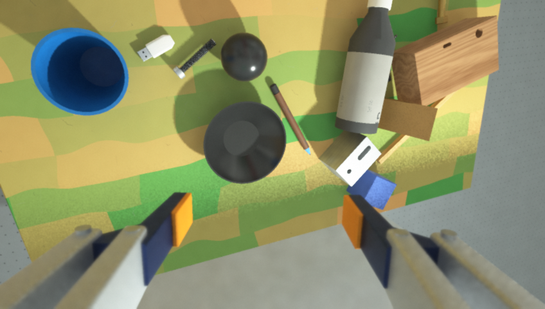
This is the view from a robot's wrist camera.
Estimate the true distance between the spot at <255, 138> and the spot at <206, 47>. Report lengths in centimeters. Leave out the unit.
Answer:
13.7
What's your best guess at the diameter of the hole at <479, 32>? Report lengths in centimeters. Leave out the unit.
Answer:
1.4
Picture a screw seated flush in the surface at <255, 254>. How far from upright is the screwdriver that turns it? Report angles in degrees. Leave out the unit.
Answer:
90
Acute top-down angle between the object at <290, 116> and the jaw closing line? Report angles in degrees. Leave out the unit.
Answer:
59
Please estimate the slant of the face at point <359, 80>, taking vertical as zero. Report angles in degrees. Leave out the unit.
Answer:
42
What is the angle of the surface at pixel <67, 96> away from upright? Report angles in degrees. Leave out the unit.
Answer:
6
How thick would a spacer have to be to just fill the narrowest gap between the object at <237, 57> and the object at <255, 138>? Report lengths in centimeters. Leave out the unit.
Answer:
2.4
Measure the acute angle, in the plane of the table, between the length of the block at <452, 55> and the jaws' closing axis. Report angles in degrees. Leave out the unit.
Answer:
21
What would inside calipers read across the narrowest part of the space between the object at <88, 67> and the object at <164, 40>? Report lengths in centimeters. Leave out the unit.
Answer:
1.7
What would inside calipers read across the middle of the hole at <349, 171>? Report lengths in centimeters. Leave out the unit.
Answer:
0.8
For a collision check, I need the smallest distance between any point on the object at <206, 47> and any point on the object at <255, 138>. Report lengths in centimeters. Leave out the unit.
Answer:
5.9
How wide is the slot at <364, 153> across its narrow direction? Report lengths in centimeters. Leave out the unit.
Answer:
0.9
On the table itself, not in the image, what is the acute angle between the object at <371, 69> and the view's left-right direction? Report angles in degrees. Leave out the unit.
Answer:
83
